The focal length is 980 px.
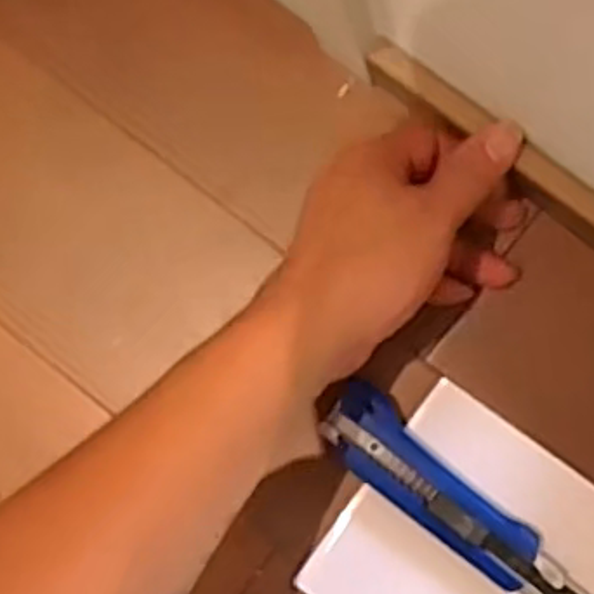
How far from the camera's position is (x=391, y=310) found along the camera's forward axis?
16.37 inches

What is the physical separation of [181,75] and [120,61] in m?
0.037

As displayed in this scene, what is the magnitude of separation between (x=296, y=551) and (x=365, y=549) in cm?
3.7

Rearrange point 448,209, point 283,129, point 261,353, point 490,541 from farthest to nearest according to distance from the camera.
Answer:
point 283,129, point 490,541, point 448,209, point 261,353

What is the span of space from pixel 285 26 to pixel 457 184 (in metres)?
0.160

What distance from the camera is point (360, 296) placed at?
405 millimetres

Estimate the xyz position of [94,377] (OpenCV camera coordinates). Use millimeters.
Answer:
(-112, 45, 545)

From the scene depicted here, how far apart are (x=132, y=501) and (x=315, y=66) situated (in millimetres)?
276

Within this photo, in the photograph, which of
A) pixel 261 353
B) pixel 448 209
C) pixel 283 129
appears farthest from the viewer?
pixel 283 129

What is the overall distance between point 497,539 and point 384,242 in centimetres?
16.4

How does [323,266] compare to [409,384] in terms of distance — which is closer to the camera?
[323,266]

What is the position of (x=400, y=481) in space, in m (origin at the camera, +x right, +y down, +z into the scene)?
(0.052, 0.093, 0.487)

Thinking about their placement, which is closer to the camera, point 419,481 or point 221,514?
point 221,514

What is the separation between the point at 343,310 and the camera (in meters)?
0.402

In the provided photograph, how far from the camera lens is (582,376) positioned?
50.0 cm

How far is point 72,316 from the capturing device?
55.2cm

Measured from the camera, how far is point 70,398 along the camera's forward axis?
1.789 ft

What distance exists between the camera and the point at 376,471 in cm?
49.1

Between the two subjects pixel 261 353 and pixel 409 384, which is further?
pixel 409 384

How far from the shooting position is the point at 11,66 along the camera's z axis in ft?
1.856

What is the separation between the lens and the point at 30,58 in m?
0.565

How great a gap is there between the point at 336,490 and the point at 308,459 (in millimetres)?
22

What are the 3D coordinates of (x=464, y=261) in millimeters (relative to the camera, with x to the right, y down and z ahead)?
(83, -18, 486)
